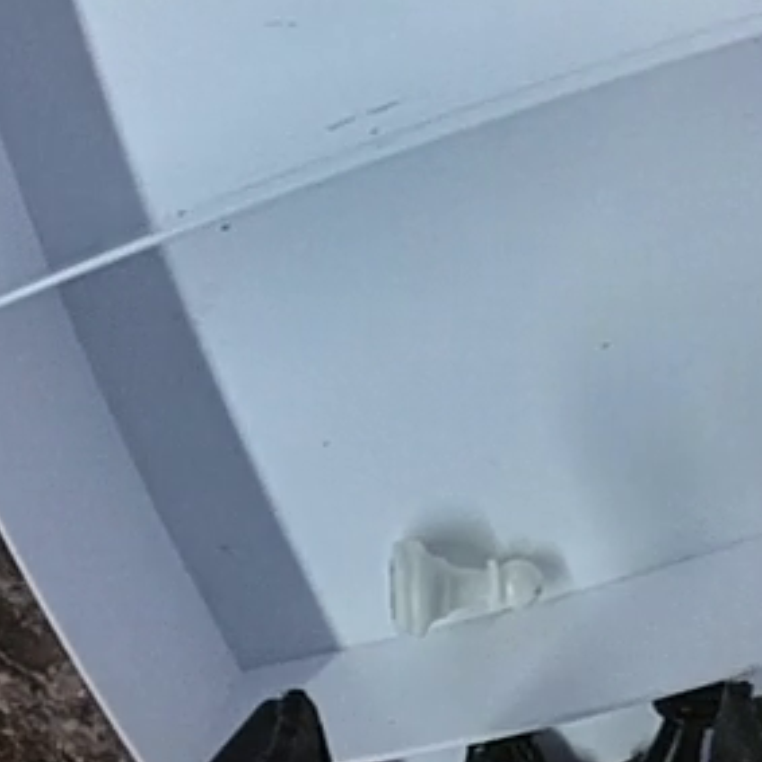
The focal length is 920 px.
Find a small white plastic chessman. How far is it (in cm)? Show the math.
Location: (434, 591)
Edge pixels: (391, 586), (542, 586)
Apparent span = 542 - 391 = 151 px
Real span ~ 2.4 cm
Distance from the camera = focal length * real span / apparent span = 920 * 2.4 / 151 = 14.6 cm
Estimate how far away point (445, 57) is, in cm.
12.8
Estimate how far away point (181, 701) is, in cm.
13.3
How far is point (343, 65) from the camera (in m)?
0.129
